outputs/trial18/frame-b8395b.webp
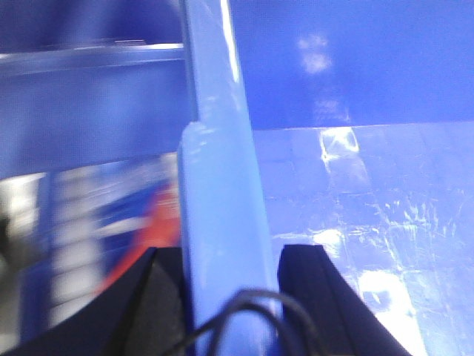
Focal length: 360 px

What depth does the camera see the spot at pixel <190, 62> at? ~128 mm
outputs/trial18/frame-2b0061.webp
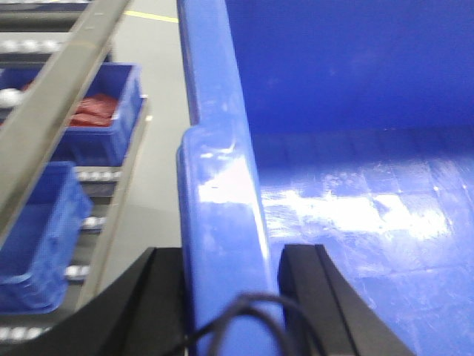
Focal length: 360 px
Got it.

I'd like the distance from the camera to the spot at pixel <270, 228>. ~303 mm
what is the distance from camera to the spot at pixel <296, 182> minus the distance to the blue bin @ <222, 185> ~198 mm
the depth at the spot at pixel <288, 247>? ~99 mm
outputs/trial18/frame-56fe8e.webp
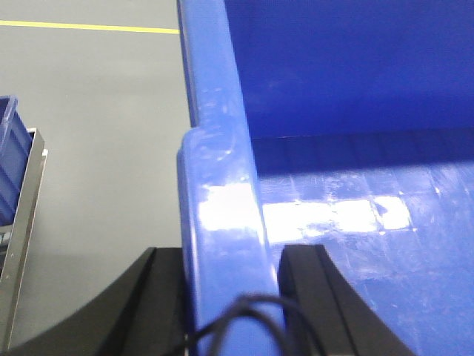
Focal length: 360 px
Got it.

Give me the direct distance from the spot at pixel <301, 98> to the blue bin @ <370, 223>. ~112 mm
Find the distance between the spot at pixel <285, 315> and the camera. ~90 mm
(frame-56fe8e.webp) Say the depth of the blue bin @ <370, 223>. ~287 mm
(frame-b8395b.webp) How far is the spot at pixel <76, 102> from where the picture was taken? ~367 mm
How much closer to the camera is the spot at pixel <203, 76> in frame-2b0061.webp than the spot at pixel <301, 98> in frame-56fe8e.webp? 165 mm
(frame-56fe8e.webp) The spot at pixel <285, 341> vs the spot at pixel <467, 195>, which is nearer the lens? the spot at pixel <285, 341>
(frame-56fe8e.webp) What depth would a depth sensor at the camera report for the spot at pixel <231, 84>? ~104 mm
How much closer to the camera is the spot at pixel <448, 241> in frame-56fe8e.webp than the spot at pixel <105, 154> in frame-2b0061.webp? 711 mm
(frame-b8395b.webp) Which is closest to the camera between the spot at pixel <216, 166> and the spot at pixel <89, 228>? the spot at pixel <216, 166>
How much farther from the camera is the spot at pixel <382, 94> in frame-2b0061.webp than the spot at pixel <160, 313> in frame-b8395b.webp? 223 mm
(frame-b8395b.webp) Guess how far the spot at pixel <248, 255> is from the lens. ~92 mm
